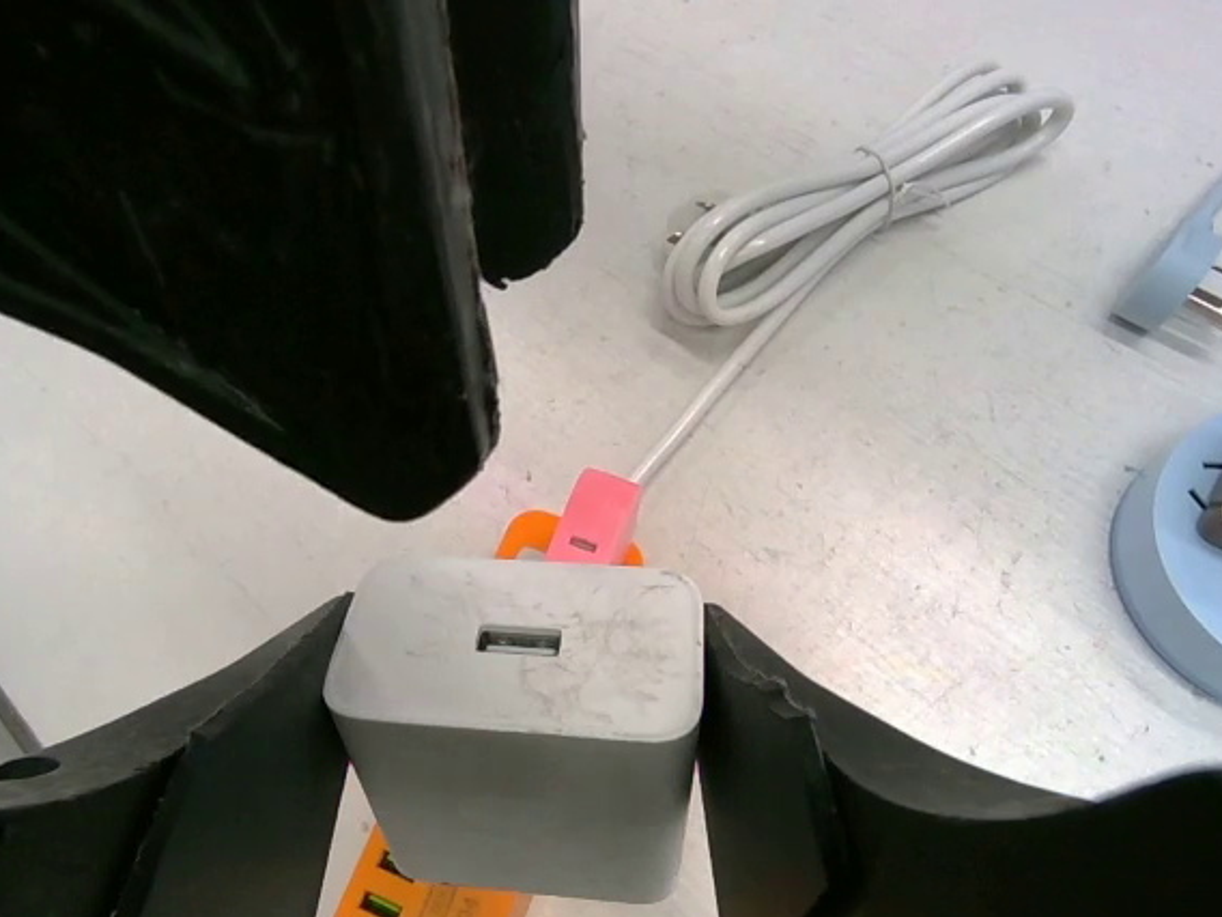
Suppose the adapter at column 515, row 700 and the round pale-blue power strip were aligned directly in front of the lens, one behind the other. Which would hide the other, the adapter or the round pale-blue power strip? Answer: the adapter
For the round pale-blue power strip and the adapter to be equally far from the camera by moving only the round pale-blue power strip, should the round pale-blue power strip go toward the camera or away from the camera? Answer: toward the camera
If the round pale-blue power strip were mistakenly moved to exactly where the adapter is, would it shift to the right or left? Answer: left
